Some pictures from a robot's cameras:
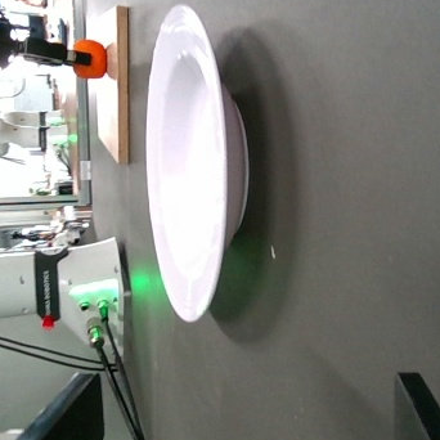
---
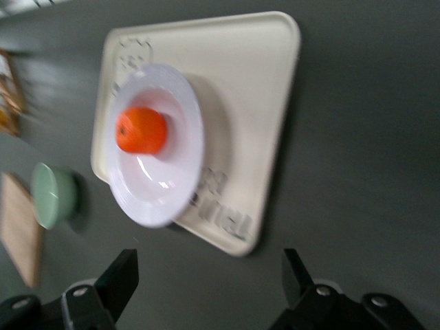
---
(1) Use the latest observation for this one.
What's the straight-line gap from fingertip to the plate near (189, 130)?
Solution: About 7.7 in from the plate near (189, 130).
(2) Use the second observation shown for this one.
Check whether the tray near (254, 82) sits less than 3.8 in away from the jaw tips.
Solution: no
